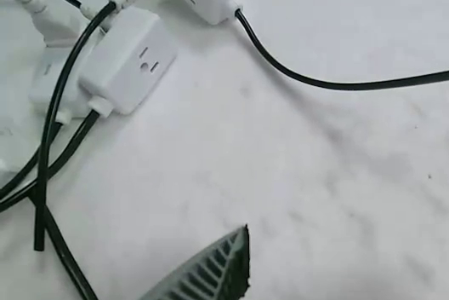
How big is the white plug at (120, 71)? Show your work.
Actual size: about 5.4 cm
Edges: (95, 108), (159, 18)
Size in pixels = sqrt((159 - 95)^2 + (108 - 18)^2) = 110 px
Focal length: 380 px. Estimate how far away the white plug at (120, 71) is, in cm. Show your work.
Depth = focal length * actual size / size in pixels = 380 * 5.4 / 110 = 18.7 cm
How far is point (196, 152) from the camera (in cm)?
18.8
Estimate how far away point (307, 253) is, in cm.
16.6
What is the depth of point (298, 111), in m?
0.191
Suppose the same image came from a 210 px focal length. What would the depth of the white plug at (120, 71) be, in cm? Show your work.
Depth = focal length * actual size / size in pixels = 210 * 5.4 / 110 = 10.3 cm
